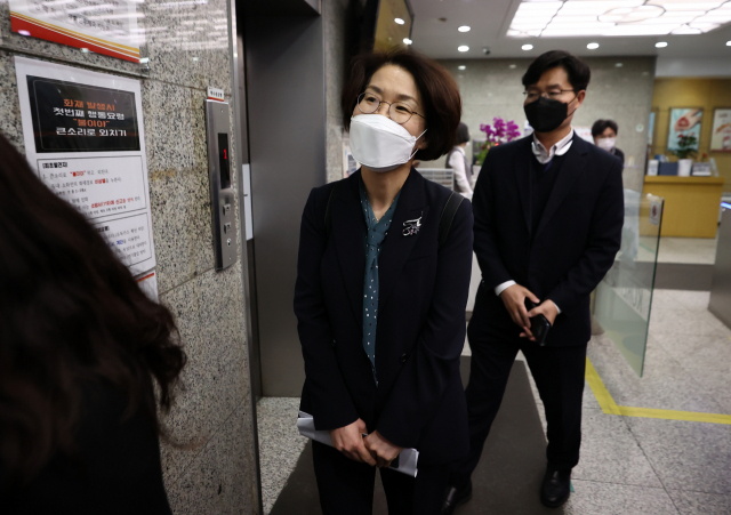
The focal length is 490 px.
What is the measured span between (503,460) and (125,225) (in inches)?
80.0

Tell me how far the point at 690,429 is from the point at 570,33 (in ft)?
20.3

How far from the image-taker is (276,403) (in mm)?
2977

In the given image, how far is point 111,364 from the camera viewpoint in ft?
1.70

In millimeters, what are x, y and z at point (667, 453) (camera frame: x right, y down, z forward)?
(1511, 982, 2455)

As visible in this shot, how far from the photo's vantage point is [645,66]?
27.9 ft

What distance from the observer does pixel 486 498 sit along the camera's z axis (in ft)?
6.93

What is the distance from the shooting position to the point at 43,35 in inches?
34.7

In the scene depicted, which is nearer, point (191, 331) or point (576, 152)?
point (191, 331)

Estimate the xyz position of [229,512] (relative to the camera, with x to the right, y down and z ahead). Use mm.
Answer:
(-463, 865, 1667)

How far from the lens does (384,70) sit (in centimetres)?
132

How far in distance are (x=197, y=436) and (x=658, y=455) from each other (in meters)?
2.25

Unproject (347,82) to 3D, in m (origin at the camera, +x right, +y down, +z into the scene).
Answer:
(-0.05, -0.51, 1.44)

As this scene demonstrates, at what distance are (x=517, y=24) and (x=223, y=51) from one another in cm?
609

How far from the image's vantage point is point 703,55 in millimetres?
8914

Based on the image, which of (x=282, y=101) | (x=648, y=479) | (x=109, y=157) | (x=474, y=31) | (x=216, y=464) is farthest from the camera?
(x=474, y=31)

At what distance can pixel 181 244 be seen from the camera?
1.35m

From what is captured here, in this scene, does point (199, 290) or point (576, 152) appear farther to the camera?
point (576, 152)

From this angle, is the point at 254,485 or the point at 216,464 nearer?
the point at 216,464

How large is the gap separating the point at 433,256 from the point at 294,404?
2015mm

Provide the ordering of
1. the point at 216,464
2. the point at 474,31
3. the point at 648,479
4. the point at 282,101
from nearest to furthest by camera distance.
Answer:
the point at 216,464 < the point at 648,479 < the point at 282,101 < the point at 474,31

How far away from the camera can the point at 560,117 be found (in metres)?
1.89

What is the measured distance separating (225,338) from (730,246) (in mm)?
4642
